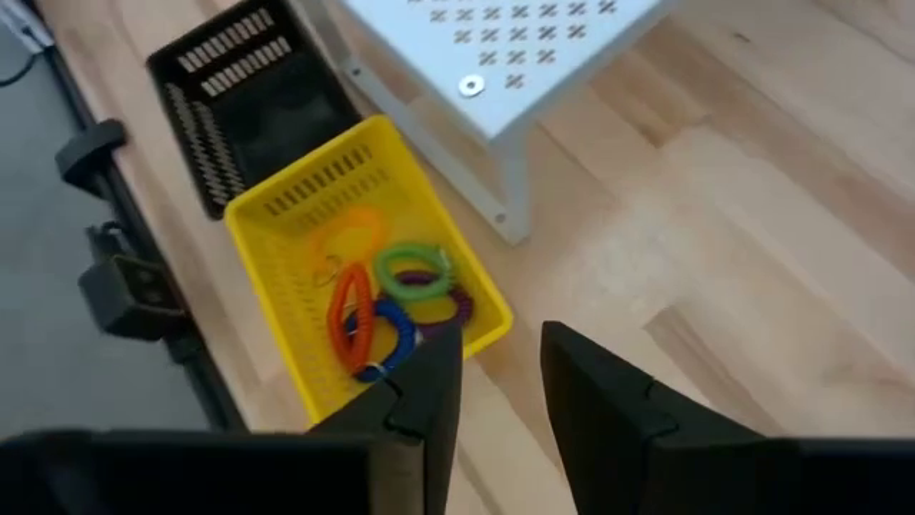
how much left or right till im lined up with the yellow basket near column 279, row 215 5.0 inches to the left
I want to know how far the yellow basket near column 279, row 215 is from the camera. 11.8 inches
